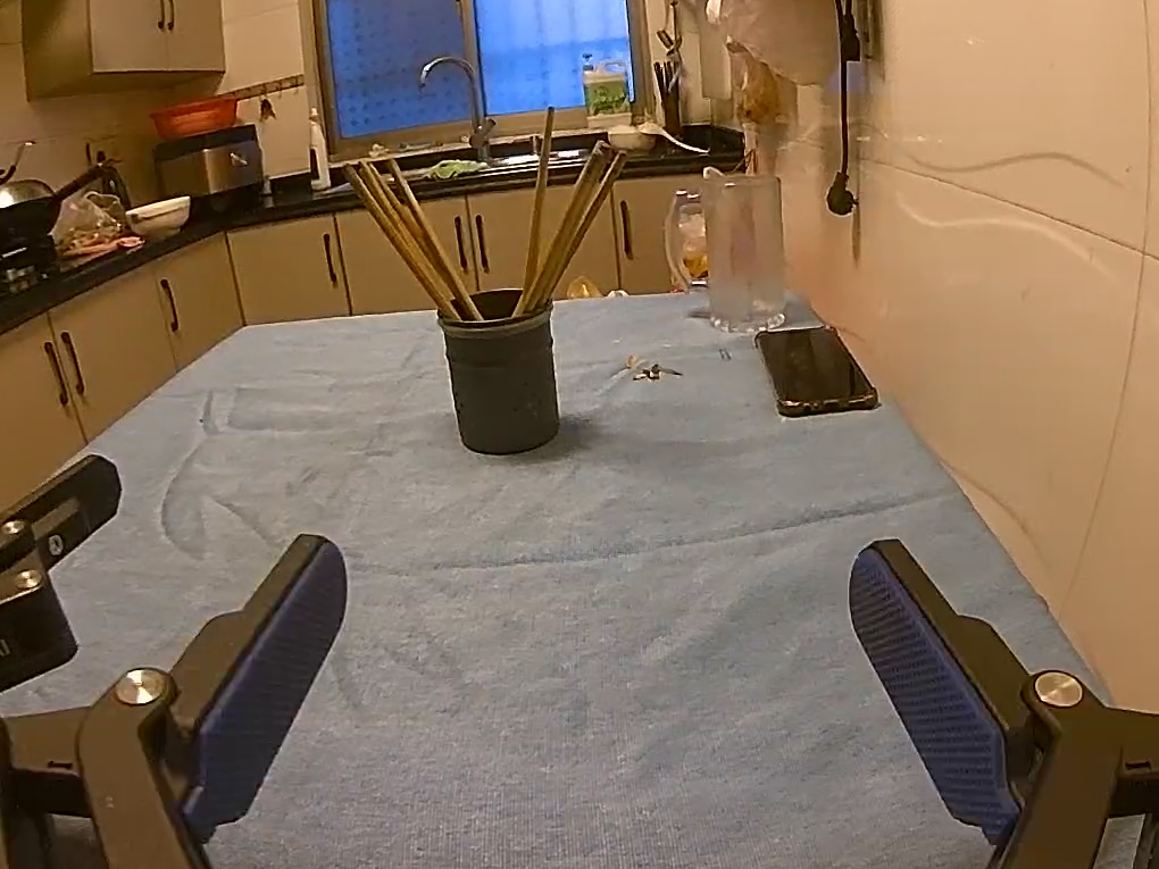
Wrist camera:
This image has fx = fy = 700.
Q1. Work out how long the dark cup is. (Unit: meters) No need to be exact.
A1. It measures roughly 0.12 m.

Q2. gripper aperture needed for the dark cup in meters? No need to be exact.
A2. That'd be about 0.07 m.

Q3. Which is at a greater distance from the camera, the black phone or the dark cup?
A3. That would be the black phone.

